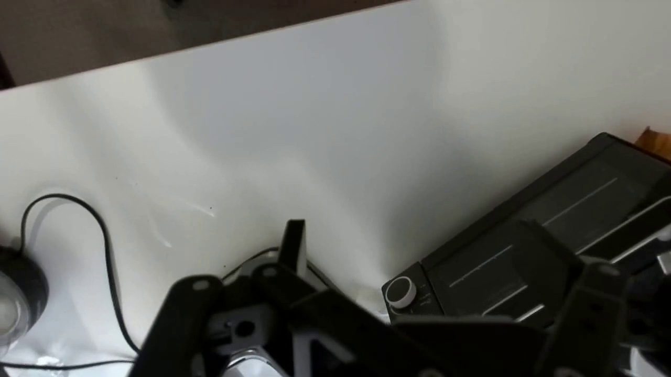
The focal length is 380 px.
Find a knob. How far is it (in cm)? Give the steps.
Pixel: (401, 289)
Endpoints: (389, 304), (411, 281)
Size in the image = sqrt((411 - 389)^2 + (304 - 281)^2) = 32 px
Real size ≈ 4.2 cm
Depth = focal length * real size / size in the image = 380 * 4.2 / 32 = 49.9 cm
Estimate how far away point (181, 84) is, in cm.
48.7
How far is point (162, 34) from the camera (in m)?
1.26
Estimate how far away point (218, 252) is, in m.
0.58
